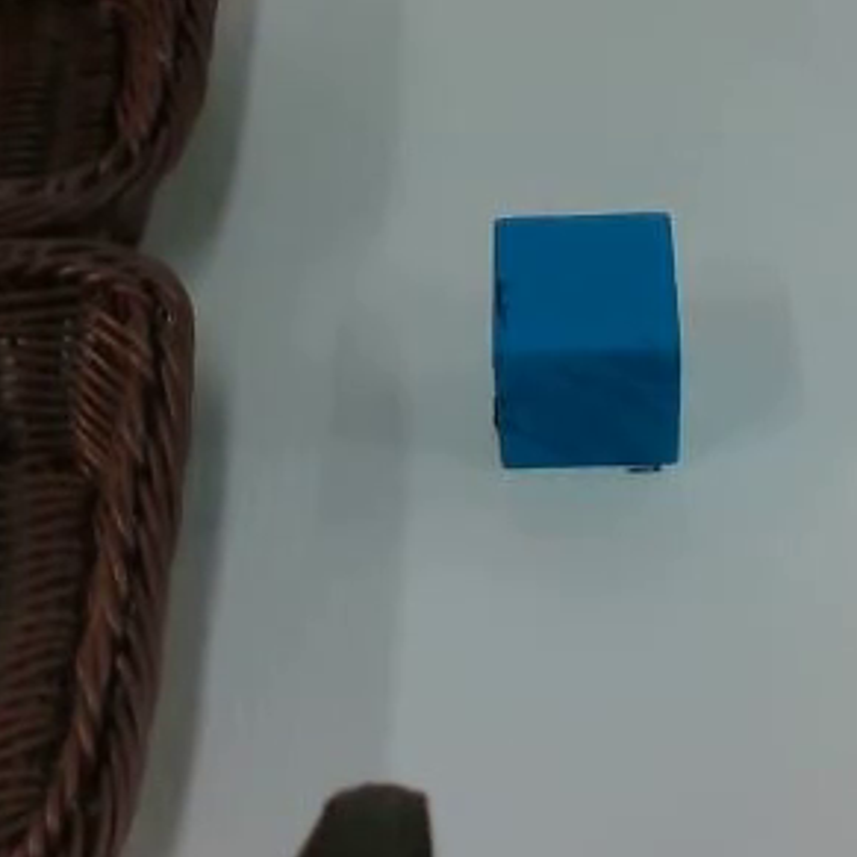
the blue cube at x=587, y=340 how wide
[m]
0.048
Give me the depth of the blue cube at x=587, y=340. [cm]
45.2
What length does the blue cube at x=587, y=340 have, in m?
0.067
